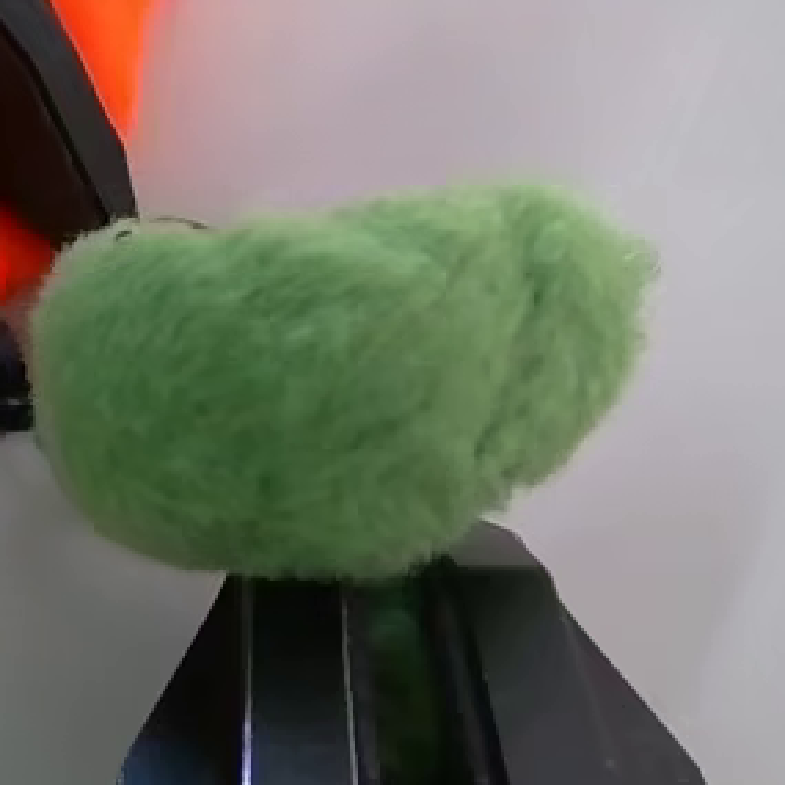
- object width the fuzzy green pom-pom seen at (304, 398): 2 centimetres.
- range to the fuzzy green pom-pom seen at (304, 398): 7 centimetres.
